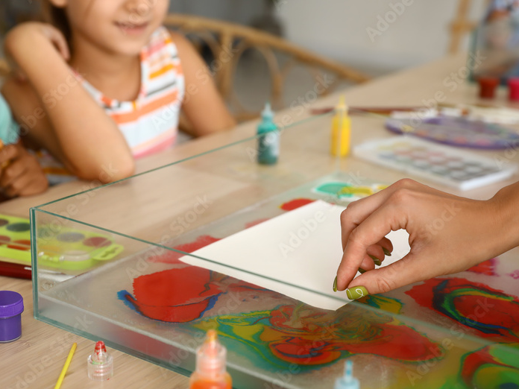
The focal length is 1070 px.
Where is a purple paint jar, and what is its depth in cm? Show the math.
Location: (2, 315)
Edges: (1, 290), (3, 341)
Size in pixels = √((3 - 1)² + (341 - 290)²) = 51 px
True size ≈ 4.5 cm
Distance from the camera = focal length × true size / size in pixels = 1070 × 4.5 / 51 = 94.4 cm
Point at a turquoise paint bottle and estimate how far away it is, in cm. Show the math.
Location: (268, 138)
Edges: (267, 102), (268, 163)
Size in pixels = √((268 - 267)² + (163 - 102)²) = 61 px
True size ≈ 7.4 cm
Distance from the camera = focal length × true size / size in pixels = 1070 × 7.4 / 61 = 129.8 cm
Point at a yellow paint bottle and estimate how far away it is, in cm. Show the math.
Location: (340, 130)
Edges: (339, 156), (341, 95)
Size in pixels = √((341 - 339)² + (156 - 95)²) = 61 px
True size ≈ 7.7 cm
Distance from the camera = focal length × true size / size in pixels = 1070 × 7.7 / 61 = 135.1 cm
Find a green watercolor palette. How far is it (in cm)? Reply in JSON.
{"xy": [19, 240], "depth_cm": 109.8}
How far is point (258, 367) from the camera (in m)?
0.857
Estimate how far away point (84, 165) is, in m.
1.360
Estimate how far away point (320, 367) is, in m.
0.845
